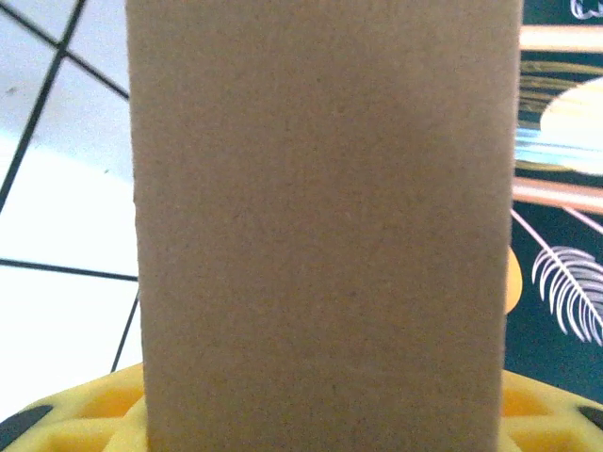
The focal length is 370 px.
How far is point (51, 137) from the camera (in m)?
0.175
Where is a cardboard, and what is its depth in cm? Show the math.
Pixel: (323, 143)
Endpoints: (137, 226), (509, 226)
Apparent size = 509 − 137 = 372 px
Real size ≈ 5.1 cm
Distance = focal length × real size / apparent size = 370 × 5.1 / 372 = 5.1 cm
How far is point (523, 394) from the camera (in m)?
0.066
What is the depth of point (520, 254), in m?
0.666
